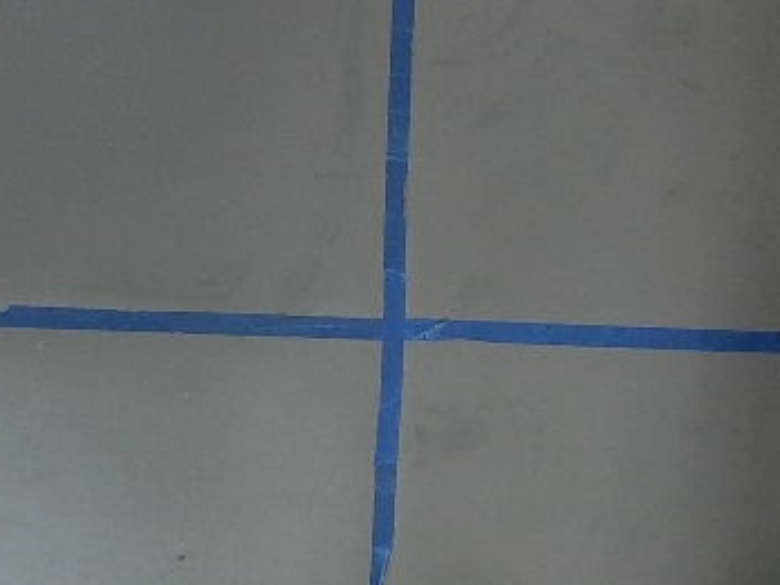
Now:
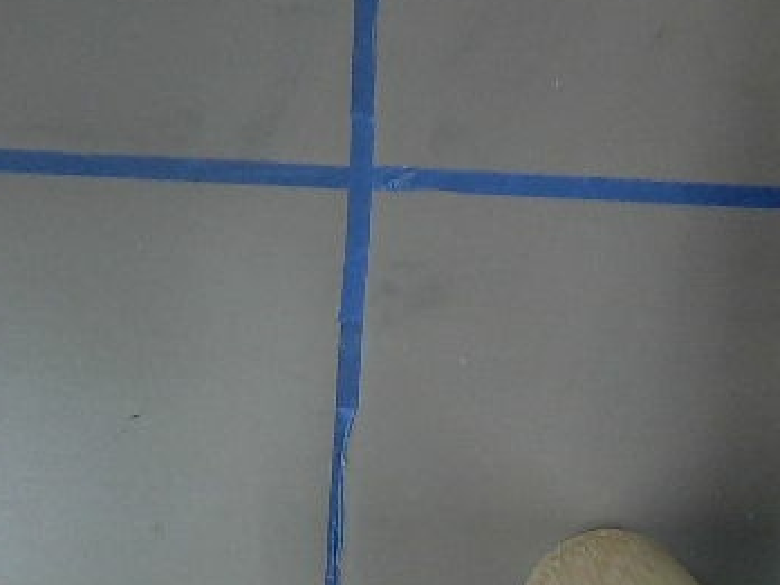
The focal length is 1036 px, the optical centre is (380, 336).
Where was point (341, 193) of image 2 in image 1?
[376, 344]
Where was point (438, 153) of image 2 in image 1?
[466, 306]
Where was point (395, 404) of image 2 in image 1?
[429, 543]
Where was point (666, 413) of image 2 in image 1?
[690, 549]
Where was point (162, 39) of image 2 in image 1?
[207, 205]
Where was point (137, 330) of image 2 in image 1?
[183, 475]
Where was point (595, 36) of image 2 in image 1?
[612, 196]
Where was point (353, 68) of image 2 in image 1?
[385, 228]
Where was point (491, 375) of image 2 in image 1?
[521, 514]
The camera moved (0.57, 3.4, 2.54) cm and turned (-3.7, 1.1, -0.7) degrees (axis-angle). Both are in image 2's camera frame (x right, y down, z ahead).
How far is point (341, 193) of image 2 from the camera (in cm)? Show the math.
Same point in image 1: (376, 344)
Lens distortion: small
Corrected for the turn = (376, 344) rotated by (3.7, -1.1, 0.7) degrees = (356, 277)
Shift in y = 277 - 193 = 84 px
Pixels from centre = 277 - 336 = -59 px
Depth = (focal length · move down - pixels from centre · move ahead) / shift = (1036 · 3.4 - (-59) · 2.54) / 84 = (3522.4 - (-149.86)) / 84 = 3672.26 / 84 = 43.7 cm
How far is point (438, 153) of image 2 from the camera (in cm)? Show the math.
Same point in image 1: (466, 306)
Lens distortion: small
Corrected for the turn = (466, 306) rotated by (3.7, -1.1, 0.7) degrees = (447, 240)
Shift in y = 240 - 153 = 87 px
Pixels from centre = 240 - 336 = -96 px
Depth = (focal length · move down - pixels from centre · move ahead) / shift = (1036 · 3.4 - (-96) · 2.54) / 87 = (3522.4 - (-243.84)) / 87 = 3766.24 / 87 = 43.3 cm
